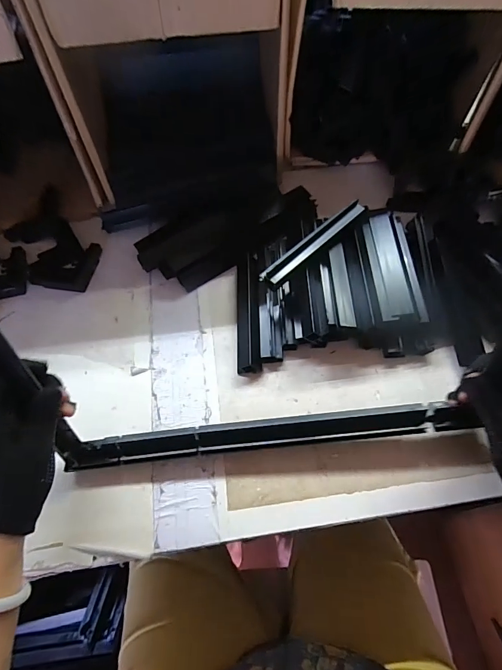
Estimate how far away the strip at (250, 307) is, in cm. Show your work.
Edges: (246, 255), (249, 374)
Real span ≈ 15.7 cm
Span in the image = √((249 - 246)² + (374 - 255)²) = 119 px
Focal length ≈ 380 px
Distance = focal length · real span / span in the image = 380 · 15.7 / 119 = 50.1 cm
